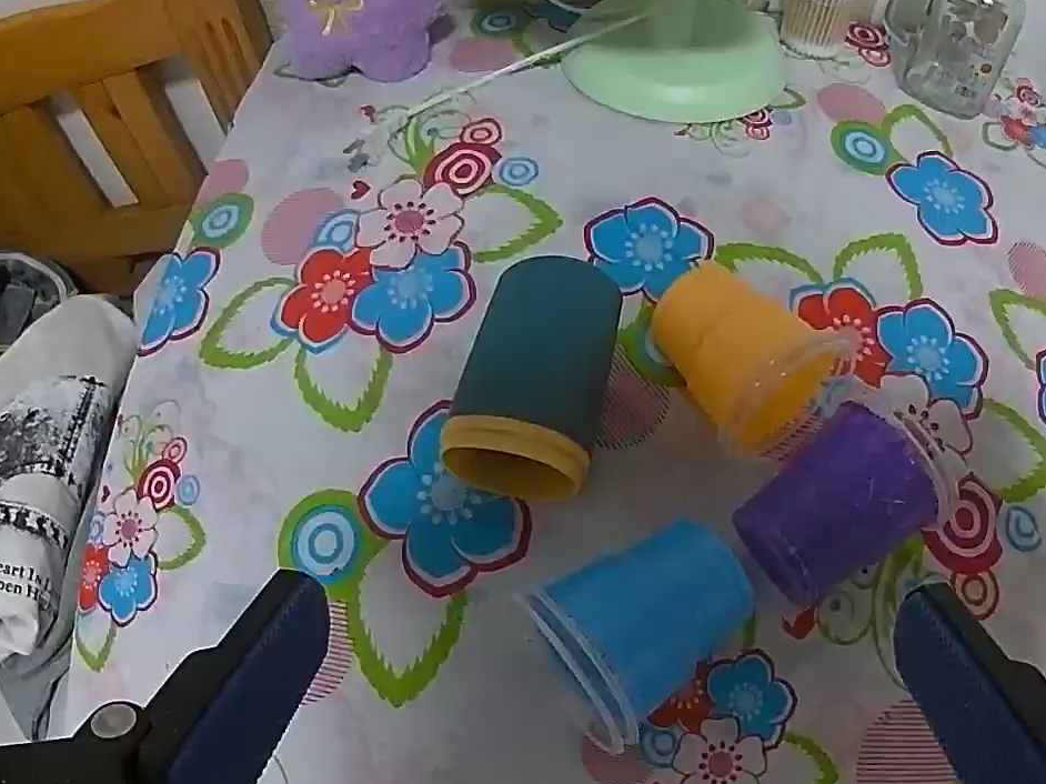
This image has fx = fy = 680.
In the real world, how wide is the dark teal cup @ (535,374)? (in centimeters) -> 6.4
Let me know the length of the dark teal cup @ (535,374). (in centimeters) -> 11.8
What distance is the blue cup @ (641,624) from the camera at? (in centimeters) -> 23.4
Of the two, the flowered tablecloth @ (991,274) and the orange cup @ (741,347), which one is farther back? -> flowered tablecloth
Does the wooden chair @ (58,130) or the cotton swab box @ (824,8) sit farther from the camera? -> wooden chair
